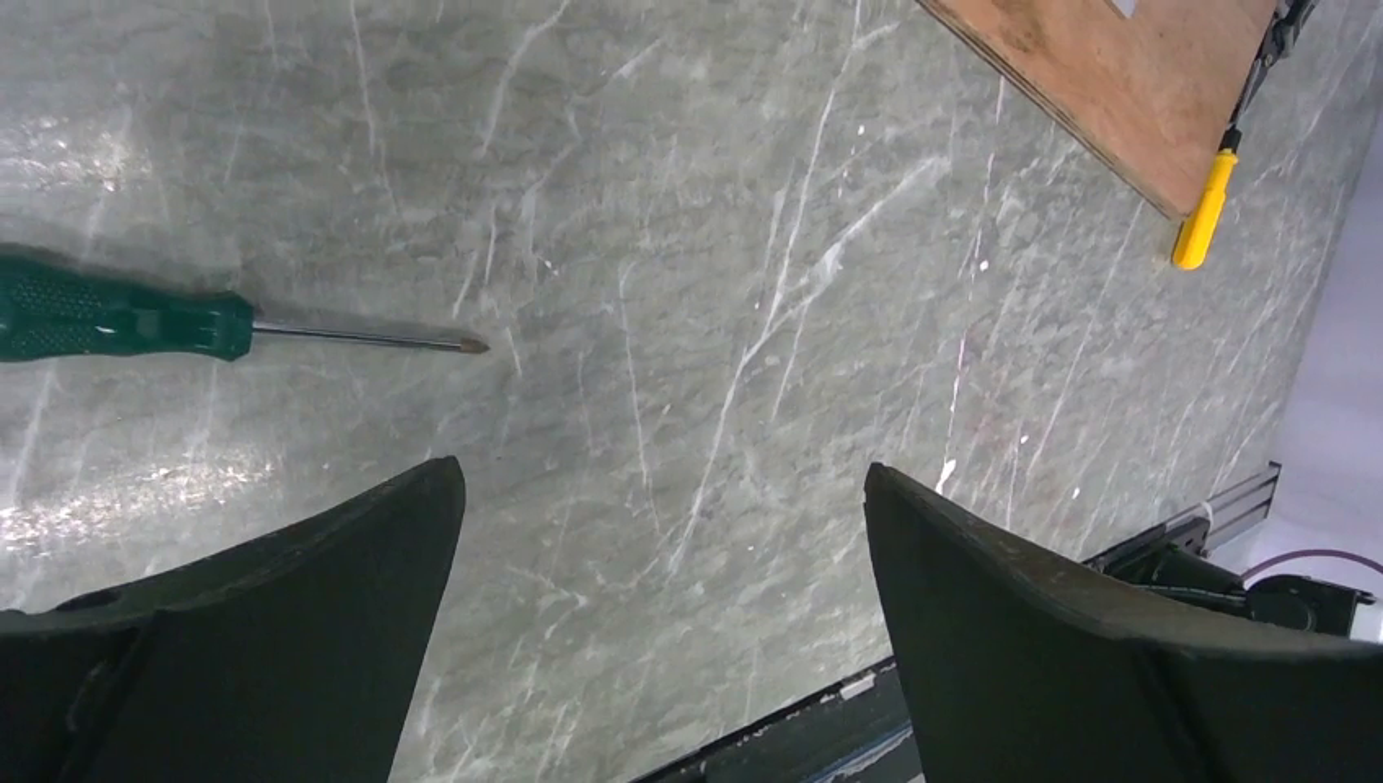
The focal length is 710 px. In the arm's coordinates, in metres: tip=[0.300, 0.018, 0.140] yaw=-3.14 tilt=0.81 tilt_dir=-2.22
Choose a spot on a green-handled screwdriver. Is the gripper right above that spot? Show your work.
Green-handled screwdriver: at (74, 314)
Spot straight below the gripper: (479, 359)
Gap right in the image ≈ -0.107 m
Gap up in the image ≈ 0.028 m
Image right, in the arm's axes = (cos(yaw), sin(yaw)) = (cos(-3.14), sin(-3.14)) = (-1.000, -0.002)
Image up, in the arm's axes = (-sin(yaw), cos(yaw)) = (0.002, -1.000)
Move = gap right * image right + gap up * image up = -0.107 * (-1.000, -0.002) + 0.028 * (0.002, -1.000) = (0.107, -0.028) m
New position = tip + move = (0.300, 0.018) + (0.107, -0.028) = (0.407, -0.010) m
Distance to move = sqrt(0.107^2 + (-0.028)^2) = 0.111 m
Lined up (within 0.02 m)? 0.111 >= 0.02, so no
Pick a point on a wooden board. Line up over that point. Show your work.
Wooden board: at (1135, 80)
Spot straight below the gripper: (479, 359)
Gap right in the image ≈ 0.390 m
Gap up in the image ≈ 0.130 m
Image right, in the arm's axes = (cos(yaw), sin(yaw)) = (cos(-3.14), sin(-3.14)) = (-1.000, -0.002)
Image up, in the arm's axes = (-sin(yaw), cos(yaw)) = (0.002, -1.000)
Move = gap right * image right + gap up * image up = 0.390 * (-1.000, -0.002) + 0.130 * (0.002, -1.000) = (-0.390, -0.131) m
New position = tip + move = (0.300, 0.018) + (-0.390, -0.131) = (-0.090, -0.113) m
Distance to move = sqrt((-0.390)^2 + (-0.131)^2) = 0.411 m
Already lined up (within 0.02 m)? 0.411 >= 0.02, so no
